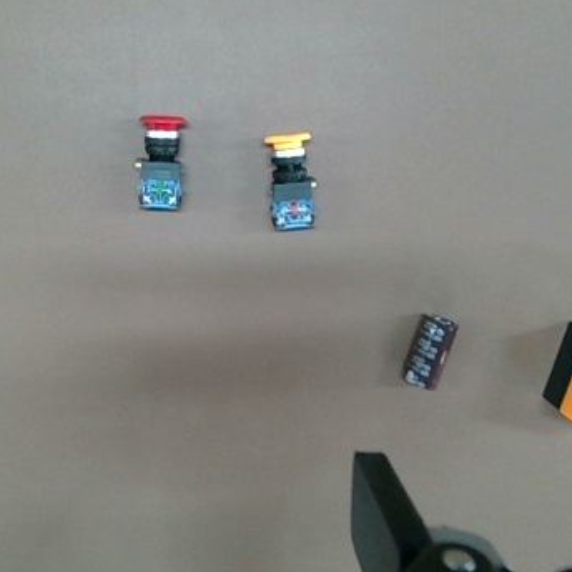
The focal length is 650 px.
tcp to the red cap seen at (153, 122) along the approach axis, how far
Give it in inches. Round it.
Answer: 15
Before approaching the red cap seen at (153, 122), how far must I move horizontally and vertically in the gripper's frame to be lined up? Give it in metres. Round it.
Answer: left: 0.03, then up: 0.11
